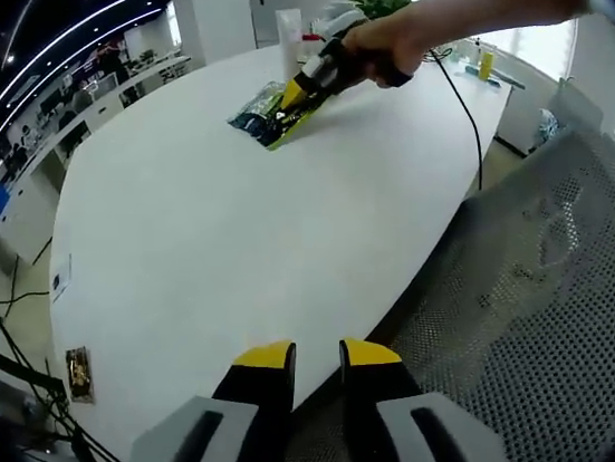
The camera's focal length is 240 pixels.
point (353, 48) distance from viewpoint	9.0 inches.
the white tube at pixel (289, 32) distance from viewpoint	11.3 inches.
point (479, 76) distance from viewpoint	23.8 inches.
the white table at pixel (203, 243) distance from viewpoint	8.5 inches.
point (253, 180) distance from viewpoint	10.4 inches.
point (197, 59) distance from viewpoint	77.8 inches.
